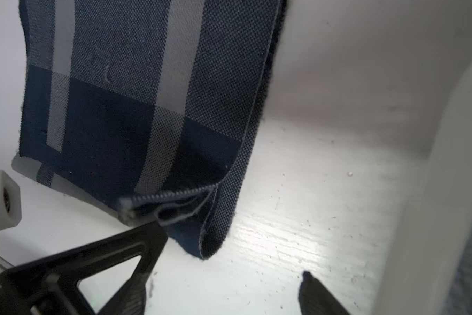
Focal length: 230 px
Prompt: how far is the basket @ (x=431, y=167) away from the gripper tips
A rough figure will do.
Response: around 152 mm

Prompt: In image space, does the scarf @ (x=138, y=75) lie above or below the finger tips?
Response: above

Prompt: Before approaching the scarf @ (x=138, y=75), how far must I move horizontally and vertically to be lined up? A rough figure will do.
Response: left 74 mm; up 55 mm

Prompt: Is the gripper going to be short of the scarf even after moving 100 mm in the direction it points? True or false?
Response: true

